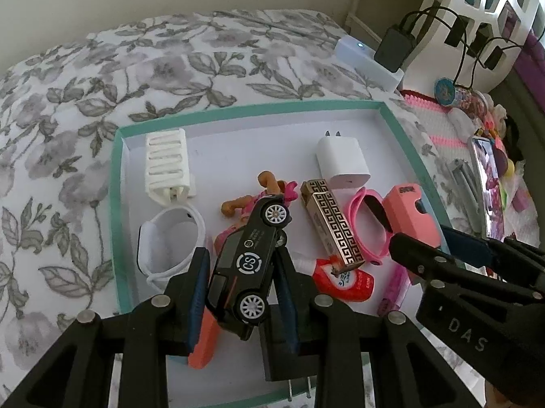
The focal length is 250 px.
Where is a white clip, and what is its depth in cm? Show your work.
Location: (167, 166)
Endpoints: (144, 171), (188, 165)
Span in the image = √((188 − 144)² + (171 − 165)²) = 44 px
Actual span ≈ 3.1 cm
Depth = focal length × actual span / span in the image = 250 × 3.1 / 44 = 17.6 cm
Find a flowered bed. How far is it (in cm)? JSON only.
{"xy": [38, 164], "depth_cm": 21.2}
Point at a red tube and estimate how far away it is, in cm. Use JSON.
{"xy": [341, 281], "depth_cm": 16.1}
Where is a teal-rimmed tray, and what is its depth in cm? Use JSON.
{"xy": [407, 152], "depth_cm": 22.9}
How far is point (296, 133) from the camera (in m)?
0.25
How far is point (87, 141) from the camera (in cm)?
22.9
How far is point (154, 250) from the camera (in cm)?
15.8
